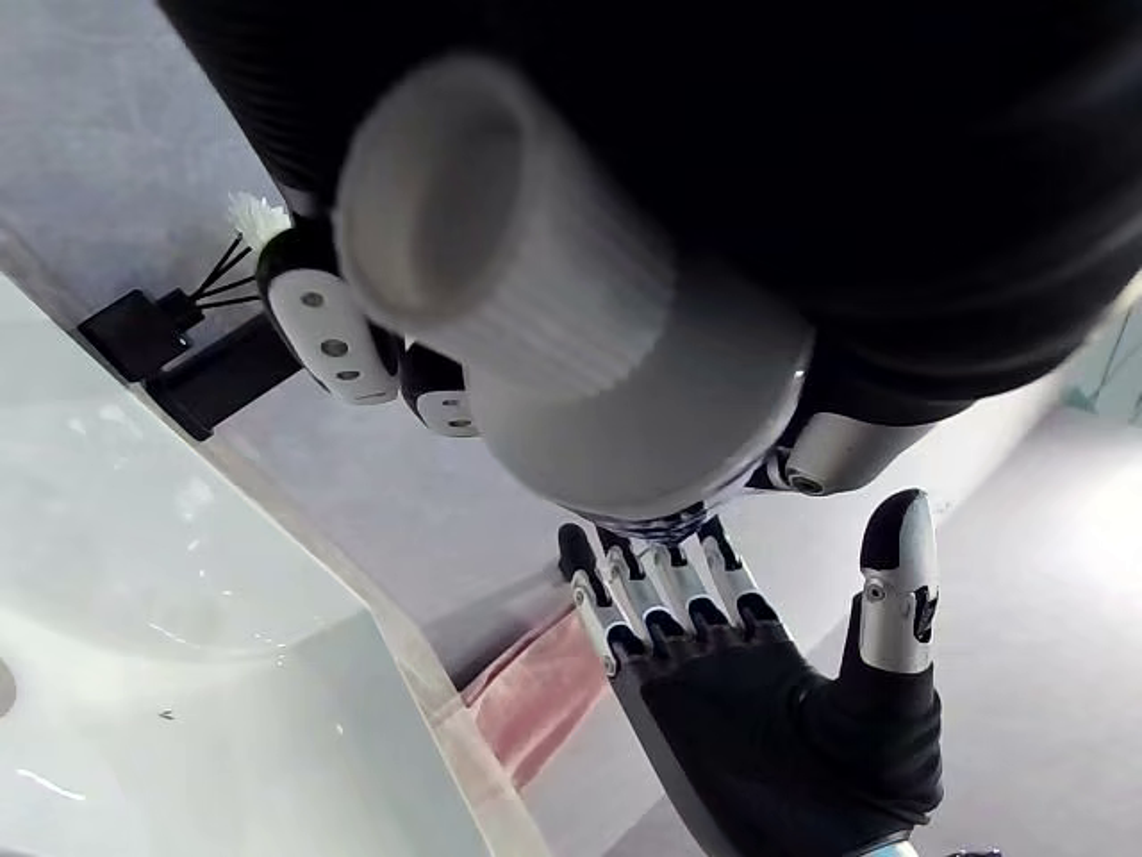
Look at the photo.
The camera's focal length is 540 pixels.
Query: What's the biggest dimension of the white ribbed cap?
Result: Approximately 1.7 in
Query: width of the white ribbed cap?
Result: Approximately 1.2 in
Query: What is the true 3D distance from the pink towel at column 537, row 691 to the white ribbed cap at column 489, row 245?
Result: Approximately 29.8 in
